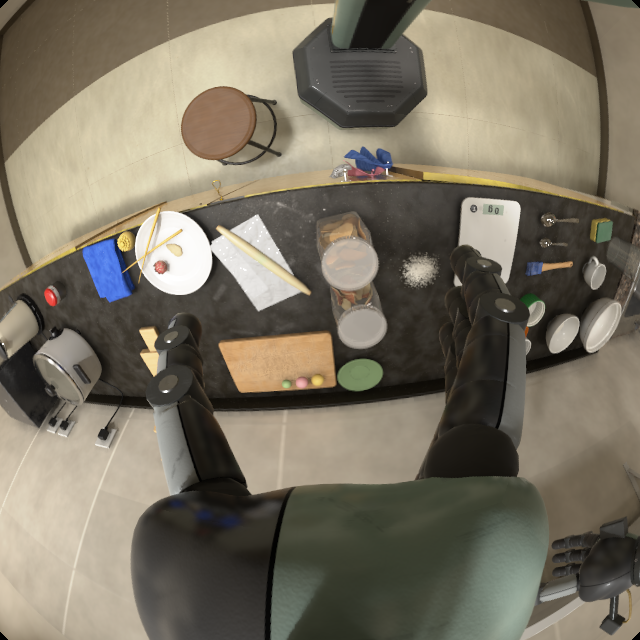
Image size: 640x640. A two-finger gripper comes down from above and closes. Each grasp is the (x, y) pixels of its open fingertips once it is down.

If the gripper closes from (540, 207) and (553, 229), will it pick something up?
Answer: Yes

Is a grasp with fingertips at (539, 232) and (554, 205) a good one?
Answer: Yes

